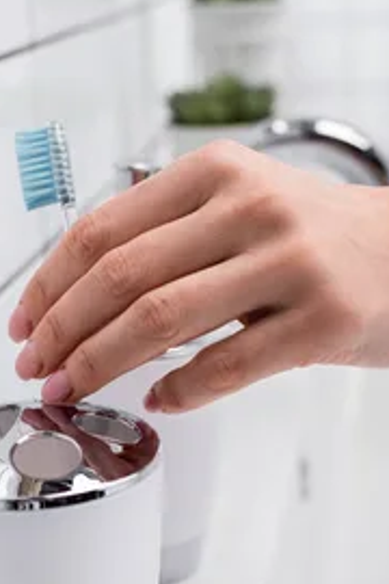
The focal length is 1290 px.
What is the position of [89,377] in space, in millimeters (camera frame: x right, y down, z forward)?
(-34, 28, 423)

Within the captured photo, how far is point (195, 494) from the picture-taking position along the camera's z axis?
1.93 feet

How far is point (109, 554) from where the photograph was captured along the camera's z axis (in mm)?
404

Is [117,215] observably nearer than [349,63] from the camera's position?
Yes

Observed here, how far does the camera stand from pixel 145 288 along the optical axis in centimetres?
42

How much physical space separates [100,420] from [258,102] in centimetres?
63

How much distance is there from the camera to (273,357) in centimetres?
43

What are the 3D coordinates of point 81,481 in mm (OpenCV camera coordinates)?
(-35, 59, 400)

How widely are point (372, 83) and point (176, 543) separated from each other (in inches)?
46.9

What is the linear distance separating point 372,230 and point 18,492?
16 centimetres

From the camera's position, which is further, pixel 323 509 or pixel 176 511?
pixel 323 509

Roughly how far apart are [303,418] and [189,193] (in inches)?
16.3

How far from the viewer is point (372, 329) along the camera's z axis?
0.45 meters

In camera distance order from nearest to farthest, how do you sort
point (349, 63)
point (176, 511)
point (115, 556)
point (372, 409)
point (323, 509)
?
point (115, 556)
point (176, 511)
point (323, 509)
point (372, 409)
point (349, 63)

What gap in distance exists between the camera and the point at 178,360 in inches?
21.3

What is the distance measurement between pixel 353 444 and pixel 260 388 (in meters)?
0.11

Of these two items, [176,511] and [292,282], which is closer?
[292,282]

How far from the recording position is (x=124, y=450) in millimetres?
424

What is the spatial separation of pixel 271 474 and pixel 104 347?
1.10 ft

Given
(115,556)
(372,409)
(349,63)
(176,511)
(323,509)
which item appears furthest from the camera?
(349,63)

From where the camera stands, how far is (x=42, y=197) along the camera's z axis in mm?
493

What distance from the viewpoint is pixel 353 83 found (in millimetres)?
1699

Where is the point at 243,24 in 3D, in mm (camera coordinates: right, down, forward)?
(43, -234, 1137)
